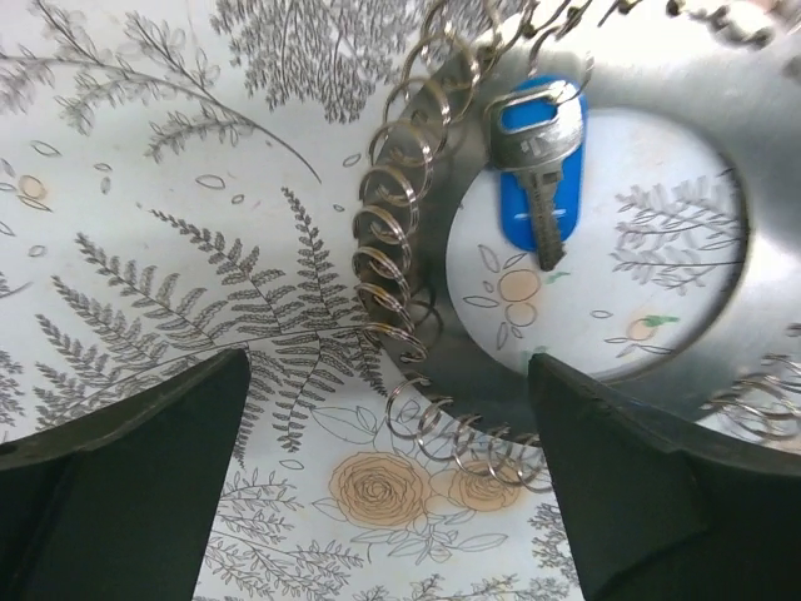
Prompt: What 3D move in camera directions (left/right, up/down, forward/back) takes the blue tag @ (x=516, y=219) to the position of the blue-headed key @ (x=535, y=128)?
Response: 0.1 cm to the right, 2.2 cm up, 1.4 cm back

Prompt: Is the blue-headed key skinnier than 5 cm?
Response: Yes

